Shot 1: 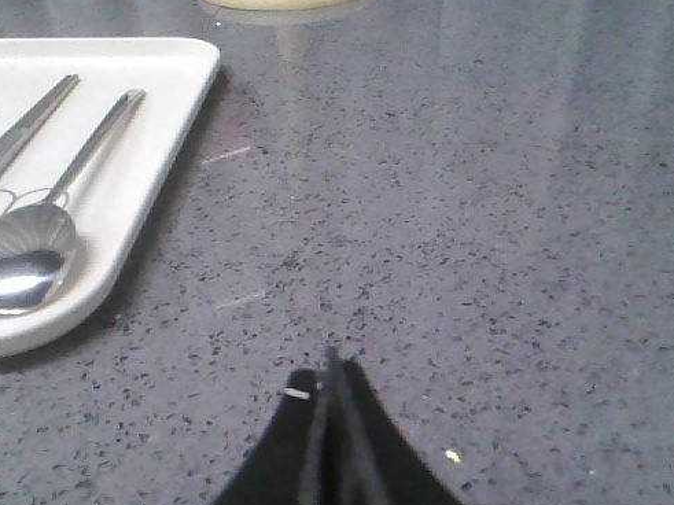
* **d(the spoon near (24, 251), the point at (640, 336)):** 19.8 cm.
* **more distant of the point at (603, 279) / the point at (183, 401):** The point at (603, 279).
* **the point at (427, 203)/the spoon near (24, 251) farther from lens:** The point at (427, 203).
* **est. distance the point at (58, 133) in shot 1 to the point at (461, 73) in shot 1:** 22.0 cm.
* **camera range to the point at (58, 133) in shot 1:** 32.7 cm.
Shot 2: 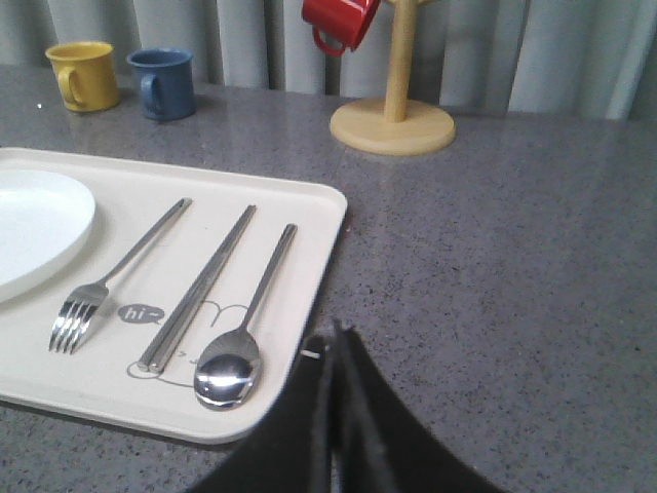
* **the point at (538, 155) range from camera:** 55.4 cm.
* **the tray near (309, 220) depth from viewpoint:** 43.8 cm.
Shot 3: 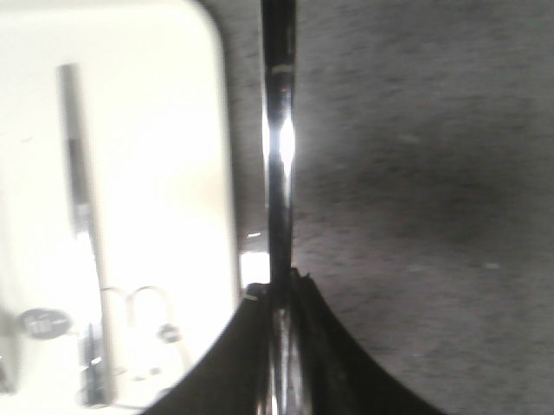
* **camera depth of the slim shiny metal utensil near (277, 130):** 8.3 cm.
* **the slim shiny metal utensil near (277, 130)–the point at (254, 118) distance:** 14.9 cm.
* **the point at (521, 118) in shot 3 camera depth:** 22.0 cm.
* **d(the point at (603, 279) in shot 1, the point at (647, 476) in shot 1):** 7.8 cm.
